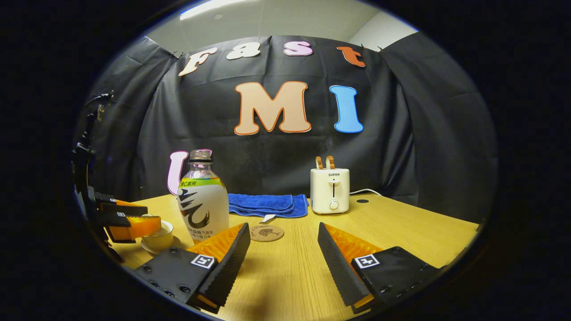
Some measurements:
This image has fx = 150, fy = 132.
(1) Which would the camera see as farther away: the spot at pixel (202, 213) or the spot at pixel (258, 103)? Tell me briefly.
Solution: The spot at pixel (258, 103) is the farther one.
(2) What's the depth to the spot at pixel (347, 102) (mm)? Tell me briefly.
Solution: Its depth is about 684 mm.
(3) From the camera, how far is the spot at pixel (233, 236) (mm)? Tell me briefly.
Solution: I'd estimate 116 mm.
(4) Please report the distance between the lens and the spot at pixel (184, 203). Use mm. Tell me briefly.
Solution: The depth is 121 mm.
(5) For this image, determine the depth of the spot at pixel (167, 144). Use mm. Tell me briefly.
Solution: The camera is 715 mm from the spot at pixel (167, 144).
